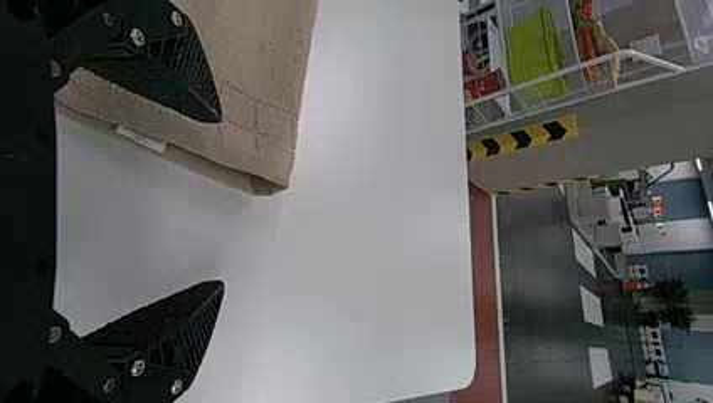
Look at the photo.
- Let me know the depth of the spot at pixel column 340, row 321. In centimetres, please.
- approx. 33.8cm
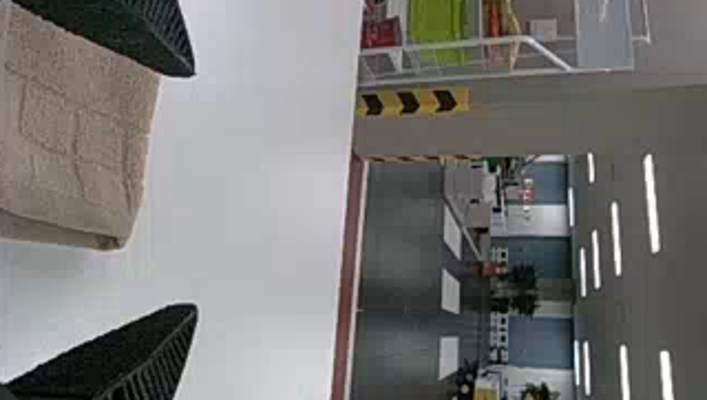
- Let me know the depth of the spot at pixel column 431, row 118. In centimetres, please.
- approx. 255.6cm
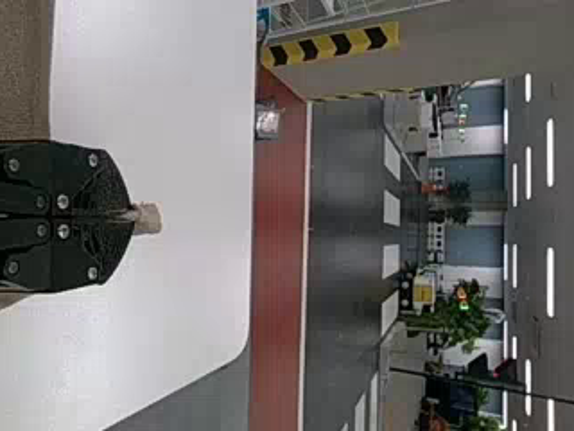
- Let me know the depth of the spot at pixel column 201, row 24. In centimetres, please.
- approx. 46.0cm
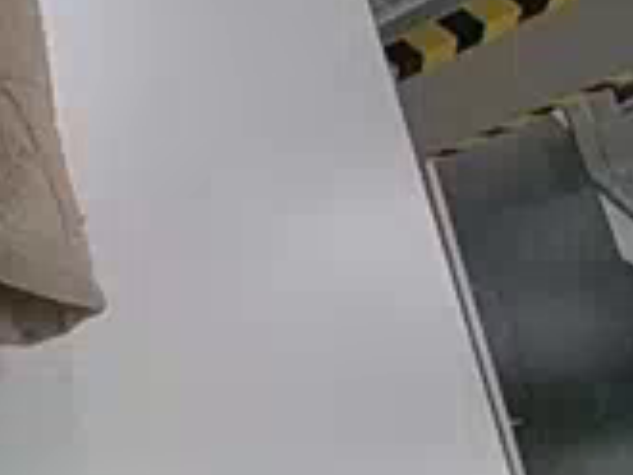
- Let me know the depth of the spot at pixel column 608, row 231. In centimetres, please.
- approx. 663.4cm
